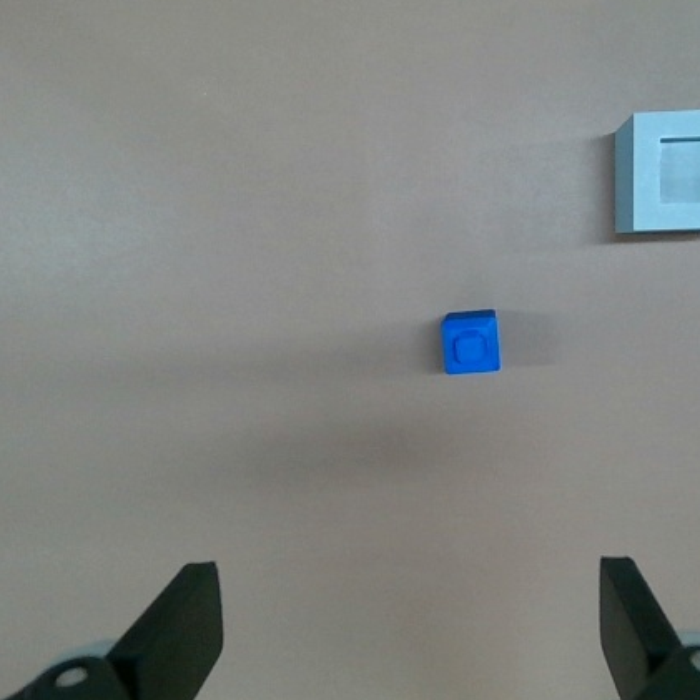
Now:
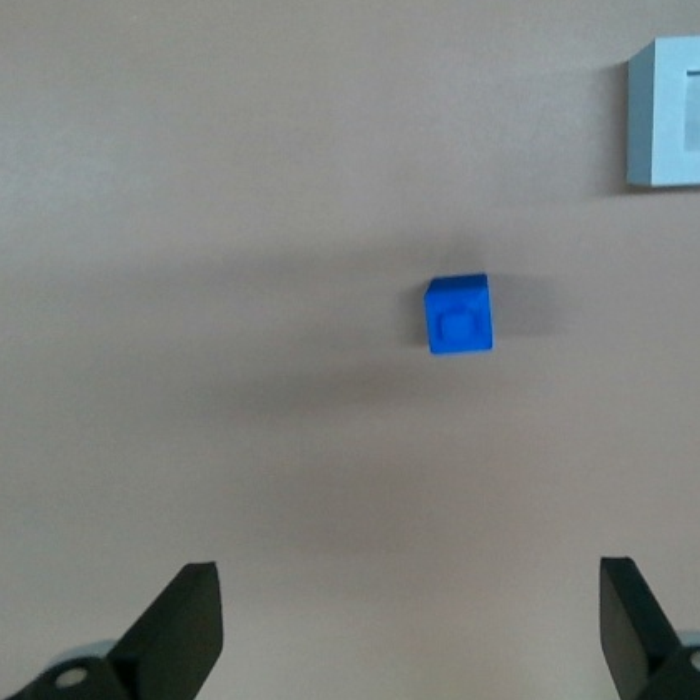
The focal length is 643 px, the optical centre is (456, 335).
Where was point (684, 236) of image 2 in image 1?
[665, 279]
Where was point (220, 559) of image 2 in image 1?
[245, 572]
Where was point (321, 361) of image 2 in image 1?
[347, 386]
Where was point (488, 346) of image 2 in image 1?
[496, 368]
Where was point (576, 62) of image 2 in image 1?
[570, 133]
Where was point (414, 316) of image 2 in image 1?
[431, 346]
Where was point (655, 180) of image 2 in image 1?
[637, 226]
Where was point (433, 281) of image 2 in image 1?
[448, 315]
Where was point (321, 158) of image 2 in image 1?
[355, 209]
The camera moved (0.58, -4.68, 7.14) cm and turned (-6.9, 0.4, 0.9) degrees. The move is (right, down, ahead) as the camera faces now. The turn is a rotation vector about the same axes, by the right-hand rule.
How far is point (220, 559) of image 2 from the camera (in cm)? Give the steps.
Match in image 1: (245, 572)
Lens distortion: small
Corrected for the turn = (245, 572) rotated by (6.9, -0.4, -0.9) degrees = (251, 491)
Shift in y = 491 − 559 = -68 px
Pixels from centre = 491 − 335 = 156 px
Depth = (focal length × move down − pixels from centre × move ahead) / shift = (643 × (-4.68) − 156 × 7.14) / (-68) = (-3009.24 − 1113.84) / (-68) = -4123.08 / (-68) = 60.6 cm
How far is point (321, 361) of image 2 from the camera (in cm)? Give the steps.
Match in image 1: (347, 386)
Lens distortion: small
Corrected for the turn = (347, 386) rotated by (6.9, -0.4, -0.9) degrees = (343, 310)
Shift in y = 310 − 361 = -51 px
Pixels from centre = 310 − 335 = -25 px
Depth = (focal length × move down − pixels from centre × move ahead) / shift = (643 × (-4.68) − (-25) × 7.14) / (-51) = (-3009.24 − (-178.5)) / (-51) = -2830.74 / (-51) = 55.5 cm
